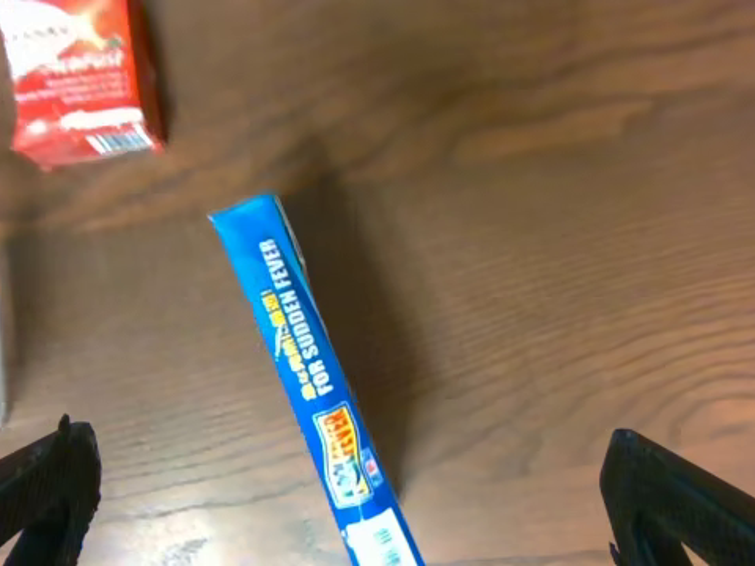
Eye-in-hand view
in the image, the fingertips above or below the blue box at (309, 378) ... below
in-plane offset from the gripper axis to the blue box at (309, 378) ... left: 0.01 meters, down: 0.04 meters
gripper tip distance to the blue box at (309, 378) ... 0.09 meters
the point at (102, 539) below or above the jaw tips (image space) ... below
